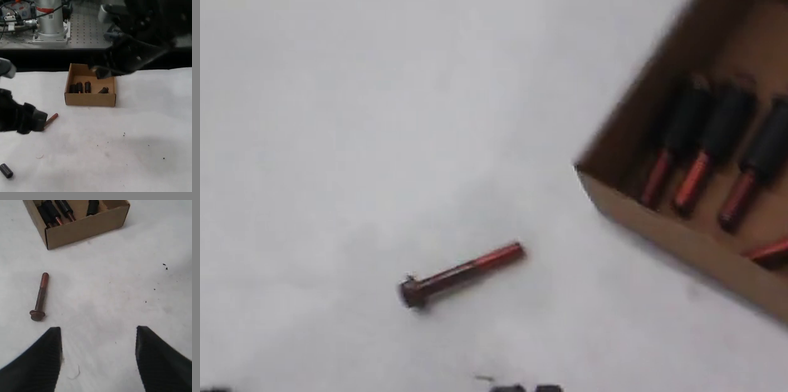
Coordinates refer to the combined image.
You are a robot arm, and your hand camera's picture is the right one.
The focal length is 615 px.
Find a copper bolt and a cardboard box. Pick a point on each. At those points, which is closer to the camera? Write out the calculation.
Copper bolt: pixel (460, 274), depth ≈ 33.5 cm
Cardboard box: pixel (718, 259), depth ≈ 26.5 cm
Compare the depths: 26.5 < 33.5
Closer to the camera: cardboard box
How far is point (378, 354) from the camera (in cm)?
33.9
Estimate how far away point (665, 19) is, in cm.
34.4
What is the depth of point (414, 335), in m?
0.337
